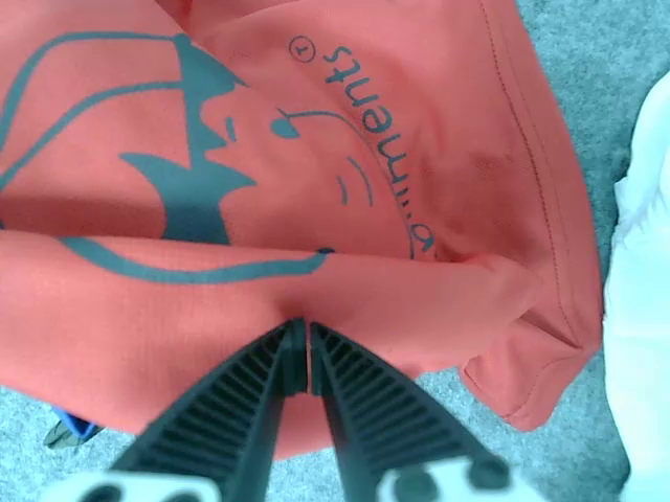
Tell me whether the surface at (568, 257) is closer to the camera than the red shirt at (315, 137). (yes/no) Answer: No.
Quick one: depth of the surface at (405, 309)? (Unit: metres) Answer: 0.151 meters.
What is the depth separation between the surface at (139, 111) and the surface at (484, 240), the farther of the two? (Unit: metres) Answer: 0.083 meters.
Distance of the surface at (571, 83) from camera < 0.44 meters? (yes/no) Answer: Yes.
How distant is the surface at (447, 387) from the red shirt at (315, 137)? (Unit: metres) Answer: 0.142 meters.
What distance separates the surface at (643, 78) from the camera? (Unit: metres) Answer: 0.222 meters.
